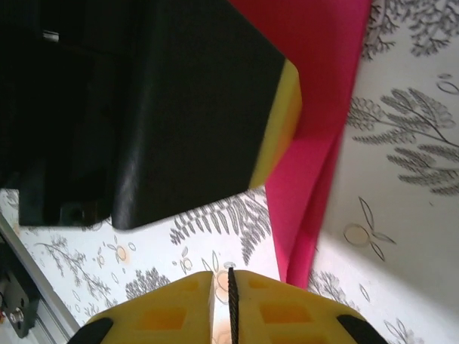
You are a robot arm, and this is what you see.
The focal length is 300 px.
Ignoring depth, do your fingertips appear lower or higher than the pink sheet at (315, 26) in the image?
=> lower
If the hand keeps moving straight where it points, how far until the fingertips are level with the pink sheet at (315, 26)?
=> 44 mm
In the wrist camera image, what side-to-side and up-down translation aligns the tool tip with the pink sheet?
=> right: 33 mm / up: 74 mm
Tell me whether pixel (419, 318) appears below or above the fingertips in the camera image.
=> below
